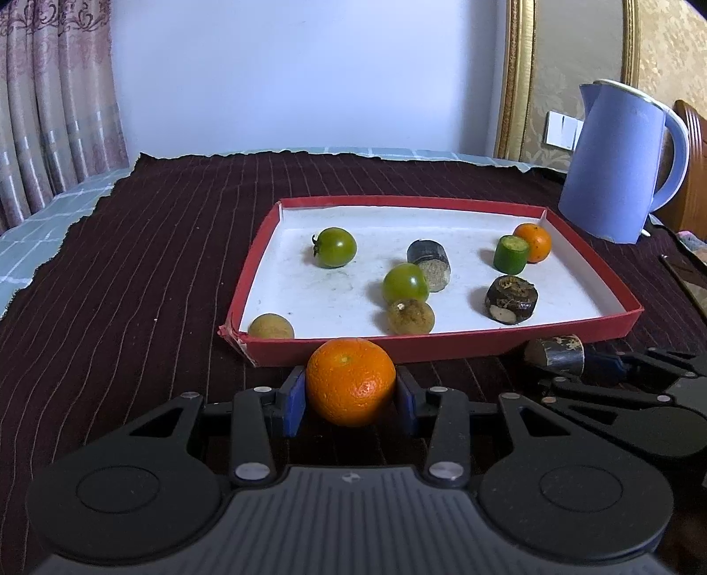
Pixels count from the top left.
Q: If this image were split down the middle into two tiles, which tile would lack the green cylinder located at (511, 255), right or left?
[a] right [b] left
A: b
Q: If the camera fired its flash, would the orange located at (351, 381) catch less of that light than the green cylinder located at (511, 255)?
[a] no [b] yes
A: a
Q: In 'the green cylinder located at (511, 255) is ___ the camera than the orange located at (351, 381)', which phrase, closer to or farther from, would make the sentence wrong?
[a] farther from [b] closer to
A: b
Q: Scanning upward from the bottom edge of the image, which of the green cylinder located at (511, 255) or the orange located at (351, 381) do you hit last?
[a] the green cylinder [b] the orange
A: a
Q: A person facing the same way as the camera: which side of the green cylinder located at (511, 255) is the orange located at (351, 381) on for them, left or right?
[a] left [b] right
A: a
